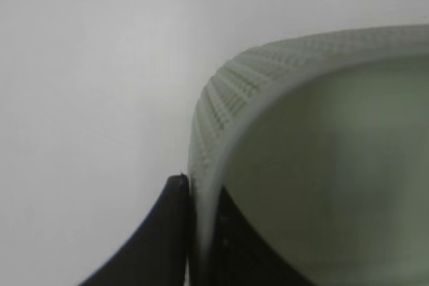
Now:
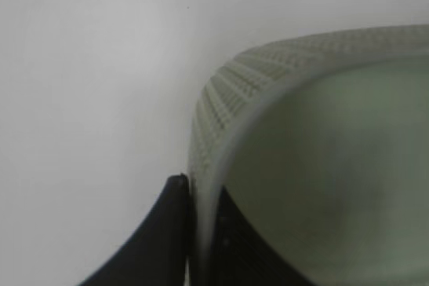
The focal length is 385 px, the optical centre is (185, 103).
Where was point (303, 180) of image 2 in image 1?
[337, 208]
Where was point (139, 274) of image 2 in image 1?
on the gripper
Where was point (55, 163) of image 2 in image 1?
[93, 182]
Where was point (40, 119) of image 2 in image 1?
[82, 138]
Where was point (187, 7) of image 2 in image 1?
[224, 38]
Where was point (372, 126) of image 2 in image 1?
[405, 157]
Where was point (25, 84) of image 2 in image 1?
[71, 106]
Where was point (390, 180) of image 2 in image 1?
[423, 212]
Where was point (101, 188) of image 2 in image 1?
[135, 208]
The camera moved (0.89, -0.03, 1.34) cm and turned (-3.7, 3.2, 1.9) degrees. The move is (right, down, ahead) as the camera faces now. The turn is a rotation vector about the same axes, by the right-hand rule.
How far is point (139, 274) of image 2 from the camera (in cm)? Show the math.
In image 1: it moves with the camera, so can't triangulate
Depth by eye ≈ 6.9 cm
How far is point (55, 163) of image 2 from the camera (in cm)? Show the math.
In image 1: (93, 182)
Lens distortion: small
With the camera's turn undone = (93, 182) rotated by (3.7, -3.2, -1.9) degrees = (73, 161)
Parallax in x = 73 - 55 = 18 px
Pixels from centre = 73 - 185 = -112 px
Depth = (focal length × move right - pixels from centre × move ahead) / parallax = (385 × 0.89 - (-112) × 1.34) / 18 = (342.65 - (-150.08)) / 18 = 492.73 / 18 = 27.4 cm
